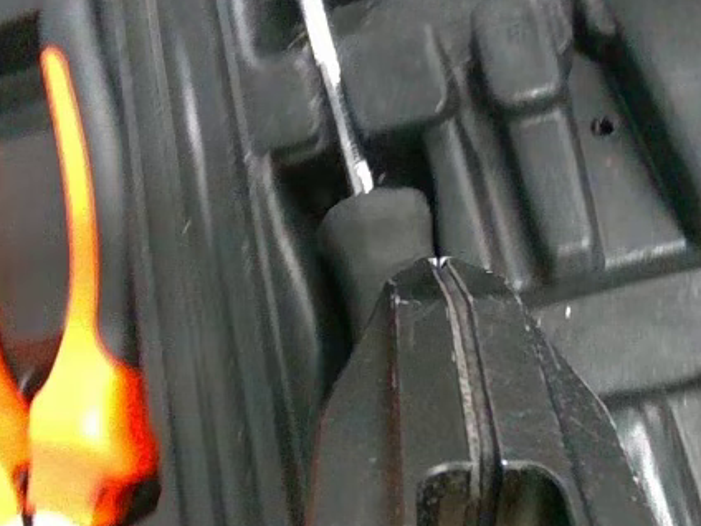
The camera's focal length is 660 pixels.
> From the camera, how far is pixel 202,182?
11.1 centimetres.
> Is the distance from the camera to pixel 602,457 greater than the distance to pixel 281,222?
No.
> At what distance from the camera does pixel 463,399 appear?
6.4 centimetres.
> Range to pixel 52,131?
12.9 centimetres.
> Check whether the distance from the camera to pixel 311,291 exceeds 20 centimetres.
No.
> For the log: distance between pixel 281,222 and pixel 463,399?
5.3 centimetres.
